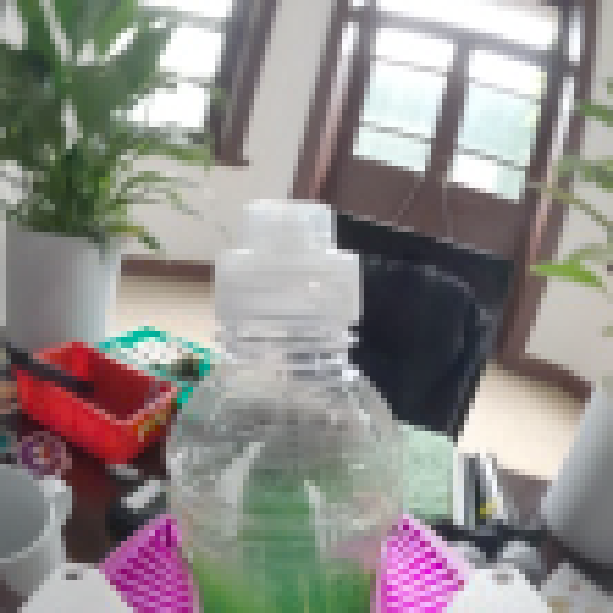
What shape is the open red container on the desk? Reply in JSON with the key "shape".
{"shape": "rectangular"}
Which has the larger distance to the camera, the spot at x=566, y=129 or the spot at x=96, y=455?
The spot at x=566, y=129
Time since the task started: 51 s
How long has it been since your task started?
51 seconds
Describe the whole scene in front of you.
You are facing a cluttered desk in a bright room, with a transparent bottle in the foreground between magenta, ribbed gripper fingers. A red container, a pale mug and other small items sit on the desk, and there are leafy plants in pale pots on both sides. Behind the desk are a black chair, white walls and dark wooden doors with glass panes.
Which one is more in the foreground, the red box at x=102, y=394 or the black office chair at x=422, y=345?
The red box
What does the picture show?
A clear plastic bottle with a whitish cap is held up close above a cluttered desk, with potted plants, a black chair and wooden-framed double doors behind it.
